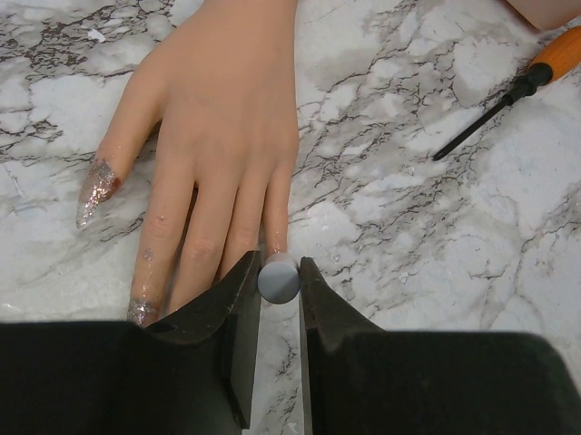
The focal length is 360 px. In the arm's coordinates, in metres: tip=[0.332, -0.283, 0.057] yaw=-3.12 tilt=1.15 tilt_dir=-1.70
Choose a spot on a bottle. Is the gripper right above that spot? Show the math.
Bottle: pixel (546, 14)
Spot straight below the gripper: (277, 266)
Offset right in the image ≈ 0.217 m
Offset up in the image ≈ 0.205 m
Image right, in the arm's axes = (cos(yaw), sin(yaw)) = (cos(-3.12), sin(-3.12)) = (-1.000, -0.022)
Image up, in the arm's axes = (-sin(yaw), cos(yaw)) = (0.022, -1.000)
Move = offset right × image right + offset up × image up = 0.217 × (-1.000, -0.022) + 0.205 × (0.022, -1.000) = (-0.212, -0.210) m
Target = tip + move = (0.332, -0.283) + (-0.212, -0.210) = (0.120, -0.493) m
Distance to move = √((-0.212)² + (-0.210)²) = 0.298 m
Lined up (within 0.02 m)? 0.298 ≥ 0.02, so no
